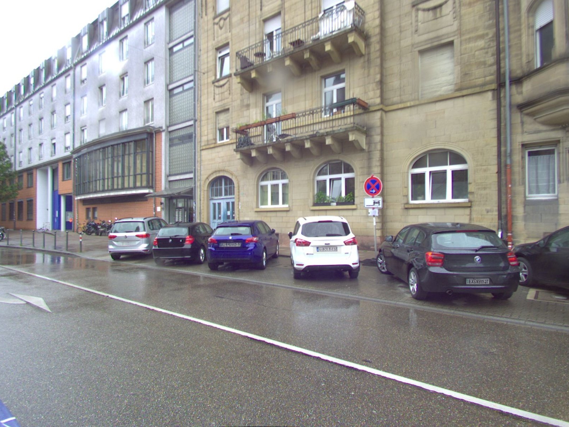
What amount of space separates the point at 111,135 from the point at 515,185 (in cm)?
2708

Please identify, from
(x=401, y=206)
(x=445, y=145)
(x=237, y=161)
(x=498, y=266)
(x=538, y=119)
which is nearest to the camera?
(x=498, y=266)

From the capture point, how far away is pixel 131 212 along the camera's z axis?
25.6 m

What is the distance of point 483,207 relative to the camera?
12082 millimetres

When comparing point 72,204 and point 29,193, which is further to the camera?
point 29,193

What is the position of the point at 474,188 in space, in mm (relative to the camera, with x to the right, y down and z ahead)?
(6287, -818, 12250)

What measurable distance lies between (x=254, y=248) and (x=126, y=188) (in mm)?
19938

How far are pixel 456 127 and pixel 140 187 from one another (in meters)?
20.7

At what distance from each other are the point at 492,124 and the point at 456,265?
765 centimetres

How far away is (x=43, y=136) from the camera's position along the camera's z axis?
1461 inches

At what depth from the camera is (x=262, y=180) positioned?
1804cm

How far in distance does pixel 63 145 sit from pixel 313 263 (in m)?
34.6

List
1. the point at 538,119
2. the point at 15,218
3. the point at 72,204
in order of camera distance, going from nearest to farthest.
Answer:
the point at 538,119
the point at 72,204
the point at 15,218

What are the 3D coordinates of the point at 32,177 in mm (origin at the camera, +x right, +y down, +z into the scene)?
(-29738, -4148, 39882)

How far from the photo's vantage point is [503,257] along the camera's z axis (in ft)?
20.4

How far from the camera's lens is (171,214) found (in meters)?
23.7

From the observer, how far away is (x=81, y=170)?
29.0 m

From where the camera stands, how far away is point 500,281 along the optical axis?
20.5 ft

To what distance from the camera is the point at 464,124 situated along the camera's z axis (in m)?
12.4

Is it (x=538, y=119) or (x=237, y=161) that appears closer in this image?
(x=538, y=119)

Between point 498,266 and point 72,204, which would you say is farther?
point 72,204

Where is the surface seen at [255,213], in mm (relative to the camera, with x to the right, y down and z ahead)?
(-1445, 17, 17594)

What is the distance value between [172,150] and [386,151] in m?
14.8
